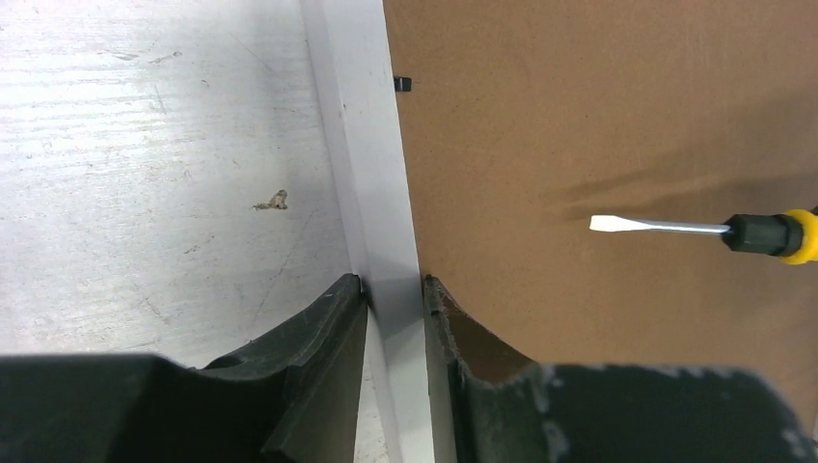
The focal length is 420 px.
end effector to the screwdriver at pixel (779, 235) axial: 8 mm
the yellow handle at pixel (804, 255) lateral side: right
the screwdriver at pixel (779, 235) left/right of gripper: right
